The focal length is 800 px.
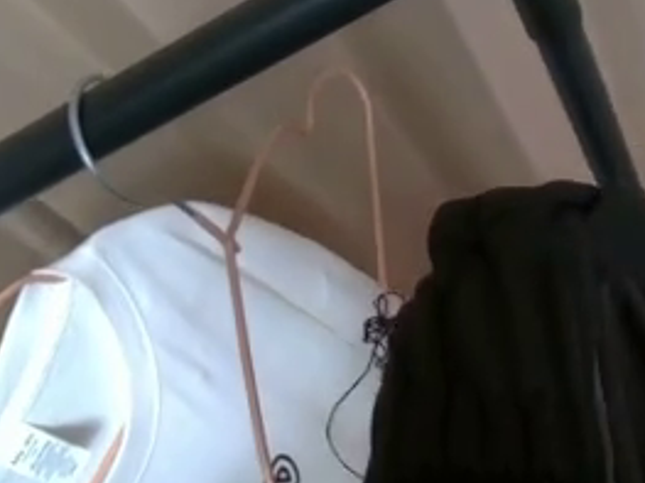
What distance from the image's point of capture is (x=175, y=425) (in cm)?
54.1

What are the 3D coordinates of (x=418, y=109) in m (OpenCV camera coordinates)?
(0.099, -0.134, 0.826)

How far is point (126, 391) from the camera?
516mm

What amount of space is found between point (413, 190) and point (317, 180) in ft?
0.429

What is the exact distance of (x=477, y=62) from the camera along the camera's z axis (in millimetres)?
779

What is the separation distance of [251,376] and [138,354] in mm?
87

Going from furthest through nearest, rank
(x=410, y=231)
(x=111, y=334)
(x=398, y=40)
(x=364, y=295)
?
(x=410, y=231) → (x=398, y=40) → (x=364, y=295) → (x=111, y=334)

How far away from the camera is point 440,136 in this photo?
85.2 centimetres

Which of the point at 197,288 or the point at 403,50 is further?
the point at 403,50

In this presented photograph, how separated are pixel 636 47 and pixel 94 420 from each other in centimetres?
62.8

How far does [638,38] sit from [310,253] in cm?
44.8

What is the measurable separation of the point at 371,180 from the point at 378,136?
0.157 ft

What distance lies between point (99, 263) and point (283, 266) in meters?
0.130

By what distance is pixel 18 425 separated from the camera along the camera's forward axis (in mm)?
478

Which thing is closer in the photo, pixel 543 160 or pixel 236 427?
pixel 236 427

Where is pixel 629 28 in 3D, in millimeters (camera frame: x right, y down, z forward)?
(309, -218, 786)

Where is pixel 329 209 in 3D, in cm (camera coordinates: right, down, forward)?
(1.1, -3.1, 83.5)

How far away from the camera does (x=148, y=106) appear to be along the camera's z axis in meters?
0.271

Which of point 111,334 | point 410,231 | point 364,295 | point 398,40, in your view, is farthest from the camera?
point 410,231

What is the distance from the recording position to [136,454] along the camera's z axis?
524 millimetres

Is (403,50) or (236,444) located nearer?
(236,444)

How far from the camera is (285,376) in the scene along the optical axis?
0.601 m

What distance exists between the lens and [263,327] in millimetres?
578
